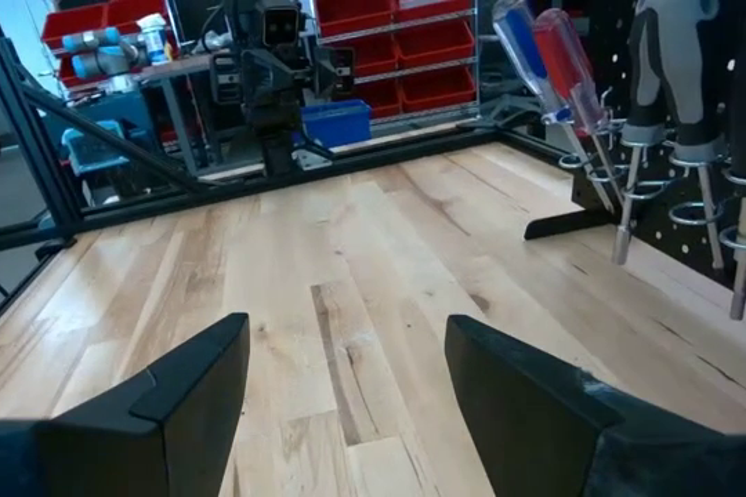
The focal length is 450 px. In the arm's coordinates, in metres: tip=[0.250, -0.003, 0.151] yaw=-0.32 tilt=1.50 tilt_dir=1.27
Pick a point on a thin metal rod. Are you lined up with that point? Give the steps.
Thin metal rod: pixel (702, 170)
Going straight down, the gripper lands: below the image
Offset right in the image: about 0.212 m
Offset up in the image: about 0.163 m
Image right, in the arm's axes = (cos(yaw), sin(yaw)) = (cos(-0.32), sin(-0.32)) = (0.949, -0.315)
Image up, in the arm's axes = (-sin(yaw), cos(yaw)) = (0.315, 0.949)
Move = offset right * image right + offset up * image up = 0.212 * (0.949, -0.315) + 0.163 * (0.315, 0.949) = (0.253, 0.088) m
New position = tip + move = (0.250, -0.003) + (0.253, 0.088) = (0.503, 0.085) m
Length of the move = sqrt(0.253^2 + 0.088^2) = 0.268 m
Lined up (within 0.02 m)? 0.268 >= 0.02, so no
